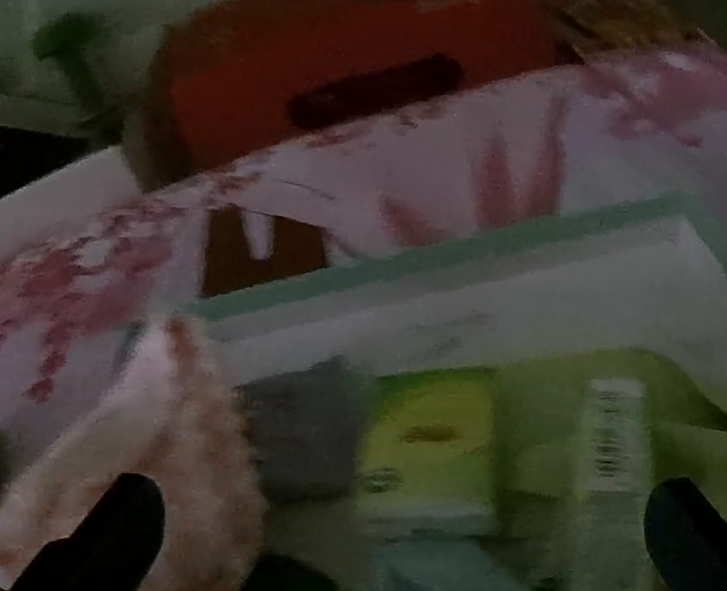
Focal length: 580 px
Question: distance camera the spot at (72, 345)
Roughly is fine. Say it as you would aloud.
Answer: Three hundred thirty millimetres.

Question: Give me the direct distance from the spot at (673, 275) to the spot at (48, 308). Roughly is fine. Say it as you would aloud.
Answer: Three hundred eighty-six millimetres.

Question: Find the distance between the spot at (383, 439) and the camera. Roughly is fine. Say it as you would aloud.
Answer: Two hundred four millimetres.

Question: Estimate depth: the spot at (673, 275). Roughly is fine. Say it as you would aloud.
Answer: Two hundred fifty millimetres.

